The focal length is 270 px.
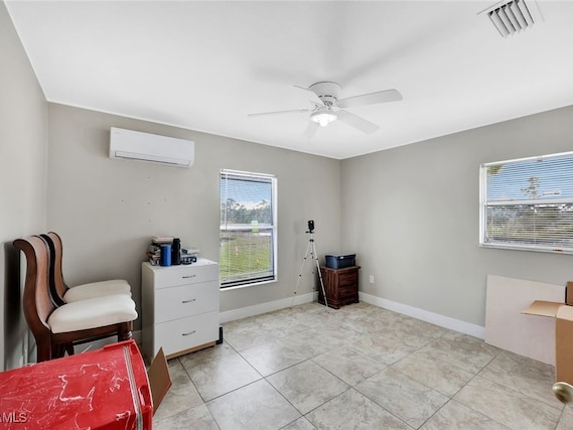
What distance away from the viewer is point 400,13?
4.74 ft

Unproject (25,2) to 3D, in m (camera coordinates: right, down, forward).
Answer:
(-1.33, -1.08, 1.35)

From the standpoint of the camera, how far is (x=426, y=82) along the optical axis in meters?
2.14

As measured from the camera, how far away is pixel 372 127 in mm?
2442

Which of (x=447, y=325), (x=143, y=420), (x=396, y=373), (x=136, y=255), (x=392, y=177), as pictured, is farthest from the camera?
(x=392, y=177)

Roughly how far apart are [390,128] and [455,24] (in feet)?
5.63

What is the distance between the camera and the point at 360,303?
4.27 m

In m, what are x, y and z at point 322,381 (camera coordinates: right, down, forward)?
(0.30, 1.38, 2.26)

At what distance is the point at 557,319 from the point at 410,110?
6.84 ft

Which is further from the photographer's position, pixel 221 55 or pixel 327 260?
pixel 327 260

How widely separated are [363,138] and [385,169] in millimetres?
753

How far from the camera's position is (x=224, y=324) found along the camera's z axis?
3.40m

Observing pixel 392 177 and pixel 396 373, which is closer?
pixel 396 373

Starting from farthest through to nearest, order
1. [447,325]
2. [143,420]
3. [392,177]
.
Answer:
[392,177]
[447,325]
[143,420]

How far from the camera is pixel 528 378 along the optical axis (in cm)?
235

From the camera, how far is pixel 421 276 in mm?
3671

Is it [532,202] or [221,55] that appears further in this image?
[532,202]

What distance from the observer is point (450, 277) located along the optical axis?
339 centimetres

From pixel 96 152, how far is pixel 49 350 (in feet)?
6.07

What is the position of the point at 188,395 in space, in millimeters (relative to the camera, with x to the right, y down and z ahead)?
(-739, 1360, 2039)

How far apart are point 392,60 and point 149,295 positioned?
2.80 metres

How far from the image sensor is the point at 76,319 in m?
1.67

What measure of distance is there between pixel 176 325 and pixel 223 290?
954 mm
